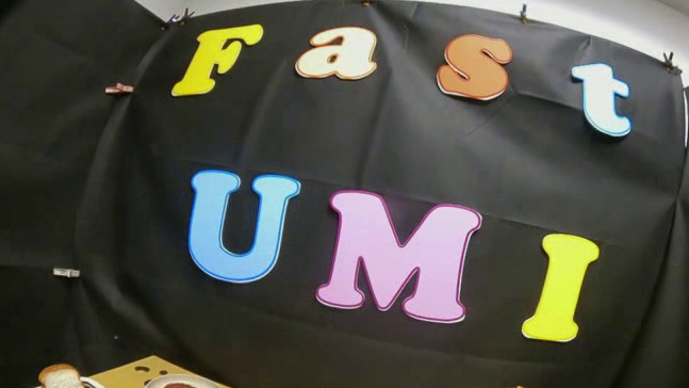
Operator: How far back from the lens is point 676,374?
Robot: 46.5 centimetres.
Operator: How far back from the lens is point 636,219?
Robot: 63.5 centimetres.
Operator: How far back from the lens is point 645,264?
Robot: 60.6 centimetres.
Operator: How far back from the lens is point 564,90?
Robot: 73.6 centimetres.
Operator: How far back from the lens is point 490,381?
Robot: 65.1 centimetres.
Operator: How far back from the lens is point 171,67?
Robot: 107.6 centimetres.
